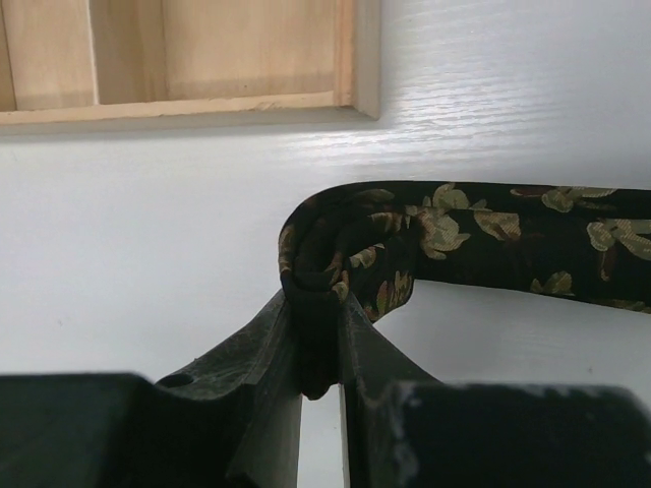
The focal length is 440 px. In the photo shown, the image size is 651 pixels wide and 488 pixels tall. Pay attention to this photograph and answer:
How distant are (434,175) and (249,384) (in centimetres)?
15.1

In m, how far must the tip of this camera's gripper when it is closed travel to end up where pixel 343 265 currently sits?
0.016

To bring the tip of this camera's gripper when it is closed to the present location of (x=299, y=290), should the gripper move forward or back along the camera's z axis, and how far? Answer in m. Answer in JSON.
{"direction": "back", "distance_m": 0.023}

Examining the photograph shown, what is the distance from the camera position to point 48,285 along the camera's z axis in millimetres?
286

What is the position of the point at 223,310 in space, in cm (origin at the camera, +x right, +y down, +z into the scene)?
(-5.6, 3.7, 24.5)

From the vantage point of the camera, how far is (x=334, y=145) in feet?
0.691

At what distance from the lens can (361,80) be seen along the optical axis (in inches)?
6.59

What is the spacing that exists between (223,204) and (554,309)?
16.8 centimetres

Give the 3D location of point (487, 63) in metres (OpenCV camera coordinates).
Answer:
(0.068, -0.076, 0.184)

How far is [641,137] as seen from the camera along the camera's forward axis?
17.0 cm

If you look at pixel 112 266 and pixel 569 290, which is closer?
pixel 569 290

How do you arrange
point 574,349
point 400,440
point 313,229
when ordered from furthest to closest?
point 574,349 > point 313,229 > point 400,440

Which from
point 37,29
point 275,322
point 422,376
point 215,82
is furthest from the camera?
point 37,29

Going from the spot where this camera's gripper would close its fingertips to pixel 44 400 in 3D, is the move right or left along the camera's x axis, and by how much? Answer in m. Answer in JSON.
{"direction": "left", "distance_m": 0.019}

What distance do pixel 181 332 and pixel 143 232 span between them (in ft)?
0.203

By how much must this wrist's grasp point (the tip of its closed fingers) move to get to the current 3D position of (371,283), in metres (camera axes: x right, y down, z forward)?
(0.018, -0.005, 0.004)

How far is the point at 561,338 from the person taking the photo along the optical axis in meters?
0.190

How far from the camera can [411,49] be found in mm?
193

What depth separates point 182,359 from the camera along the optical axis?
0.261m

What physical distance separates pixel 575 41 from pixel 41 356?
354 millimetres

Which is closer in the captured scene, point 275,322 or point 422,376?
point 422,376

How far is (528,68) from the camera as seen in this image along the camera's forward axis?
0.179m

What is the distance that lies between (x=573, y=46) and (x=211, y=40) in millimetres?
163

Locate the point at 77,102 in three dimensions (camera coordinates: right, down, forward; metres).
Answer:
(-0.140, -0.080, 0.251)

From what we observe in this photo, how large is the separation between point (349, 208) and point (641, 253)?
0.113 metres

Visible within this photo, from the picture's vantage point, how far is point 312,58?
203mm

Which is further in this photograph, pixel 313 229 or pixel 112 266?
pixel 112 266
